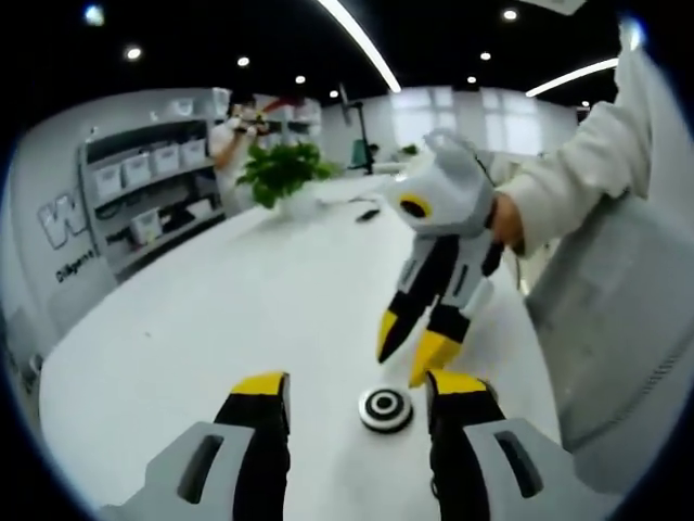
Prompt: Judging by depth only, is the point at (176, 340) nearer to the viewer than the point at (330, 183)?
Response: yes

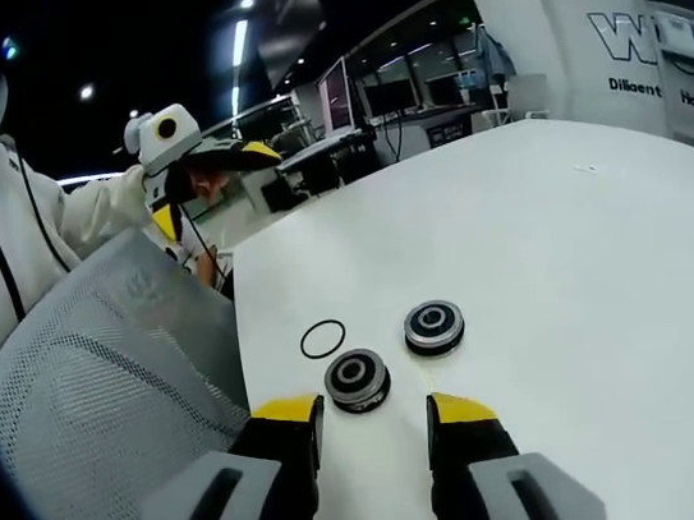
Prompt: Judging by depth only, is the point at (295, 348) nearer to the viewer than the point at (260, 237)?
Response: yes

